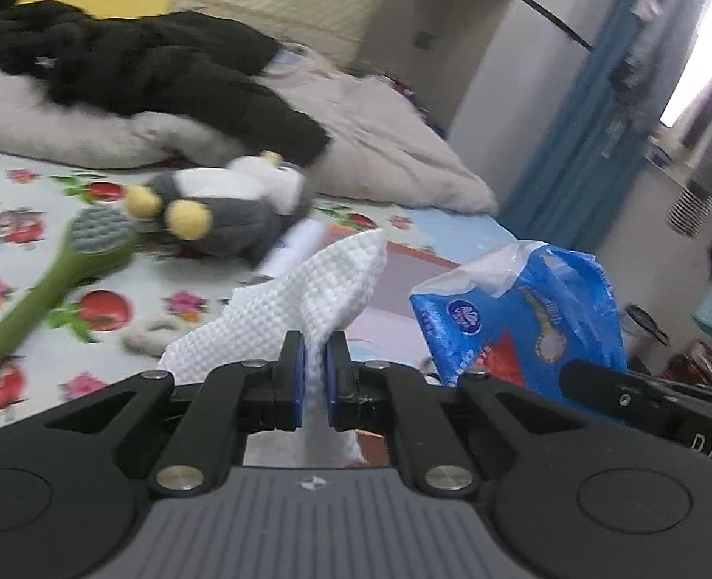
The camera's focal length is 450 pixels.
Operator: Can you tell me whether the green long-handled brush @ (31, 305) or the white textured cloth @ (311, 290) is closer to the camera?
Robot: The white textured cloth
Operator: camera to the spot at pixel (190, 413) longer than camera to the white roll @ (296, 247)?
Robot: No
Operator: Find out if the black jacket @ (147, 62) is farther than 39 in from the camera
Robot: No
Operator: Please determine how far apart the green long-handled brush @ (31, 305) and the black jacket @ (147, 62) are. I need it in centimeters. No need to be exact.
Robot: ~54 cm
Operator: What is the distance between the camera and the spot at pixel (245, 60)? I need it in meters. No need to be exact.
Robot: ~0.95 m
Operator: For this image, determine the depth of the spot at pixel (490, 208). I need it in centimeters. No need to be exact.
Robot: ~126 cm
